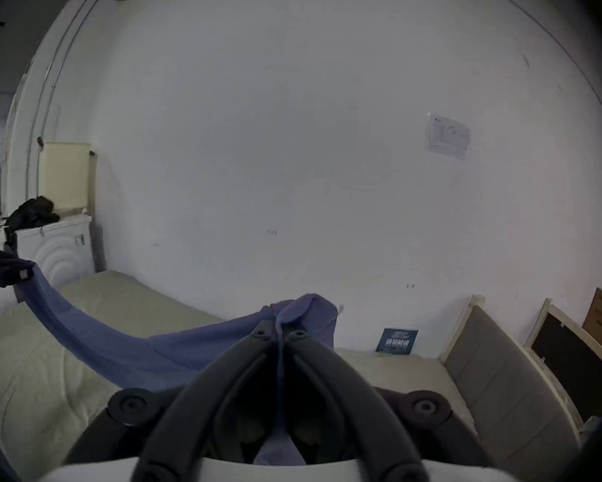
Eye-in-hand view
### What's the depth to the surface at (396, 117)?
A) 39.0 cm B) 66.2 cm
B)

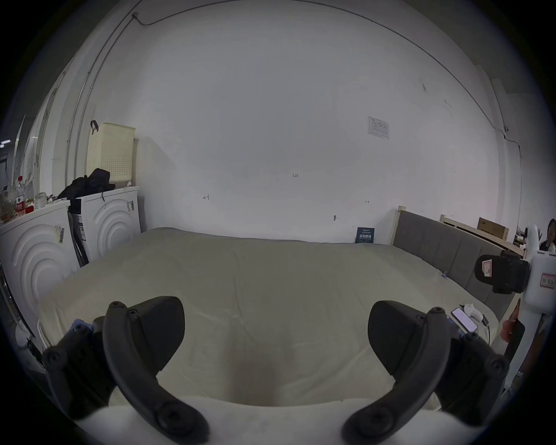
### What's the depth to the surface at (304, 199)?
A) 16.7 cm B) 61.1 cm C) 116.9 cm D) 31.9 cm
C)

